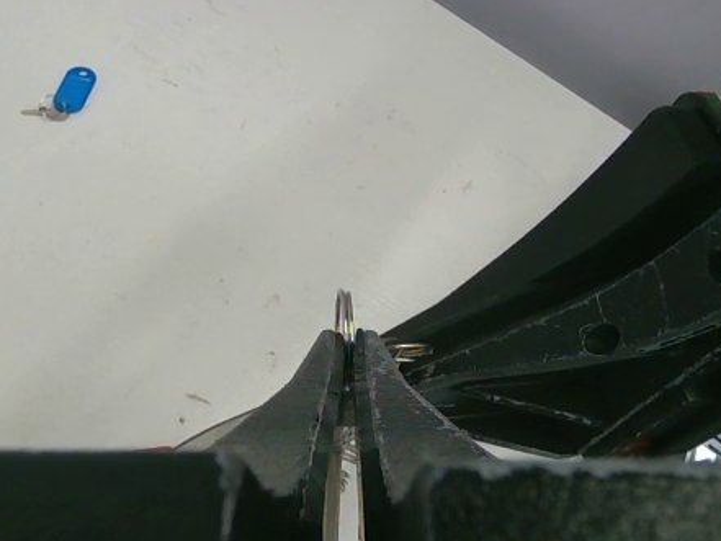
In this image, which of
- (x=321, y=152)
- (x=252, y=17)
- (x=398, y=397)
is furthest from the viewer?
(x=252, y=17)

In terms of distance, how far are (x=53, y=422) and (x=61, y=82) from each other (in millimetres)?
263

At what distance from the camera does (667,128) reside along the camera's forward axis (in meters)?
0.155

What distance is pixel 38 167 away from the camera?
0.445m

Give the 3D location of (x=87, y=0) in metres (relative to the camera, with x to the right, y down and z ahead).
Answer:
(-0.231, -0.228, 0.534)

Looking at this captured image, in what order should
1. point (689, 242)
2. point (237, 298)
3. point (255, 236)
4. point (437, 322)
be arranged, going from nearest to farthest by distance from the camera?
point (689, 242) → point (437, 322) → point (237, 298) → point (255, 236)

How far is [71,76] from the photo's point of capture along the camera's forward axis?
1.589 feet

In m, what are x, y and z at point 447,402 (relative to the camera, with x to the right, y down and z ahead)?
(0.026, 0.040, 0.193)

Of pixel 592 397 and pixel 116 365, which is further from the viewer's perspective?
pixel 116 365

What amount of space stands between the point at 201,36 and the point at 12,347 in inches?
12.23

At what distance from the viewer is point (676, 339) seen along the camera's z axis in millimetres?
149

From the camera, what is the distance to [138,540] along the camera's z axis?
0.103 feet

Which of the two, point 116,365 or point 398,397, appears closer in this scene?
point 398,397

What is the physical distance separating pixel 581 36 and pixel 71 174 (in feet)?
1.729

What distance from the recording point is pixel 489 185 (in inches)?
22.21

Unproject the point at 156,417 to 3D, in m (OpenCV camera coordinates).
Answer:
(-0.124, 0.089, 0.387)

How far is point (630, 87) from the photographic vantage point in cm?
69.0

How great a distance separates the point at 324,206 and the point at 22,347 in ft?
0.764

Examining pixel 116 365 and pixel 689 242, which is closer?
pixel 689 242

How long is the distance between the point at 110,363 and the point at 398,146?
0.975 feet

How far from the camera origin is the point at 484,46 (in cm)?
66.1

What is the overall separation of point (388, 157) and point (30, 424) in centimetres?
33.5

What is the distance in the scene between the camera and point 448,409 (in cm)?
19.5
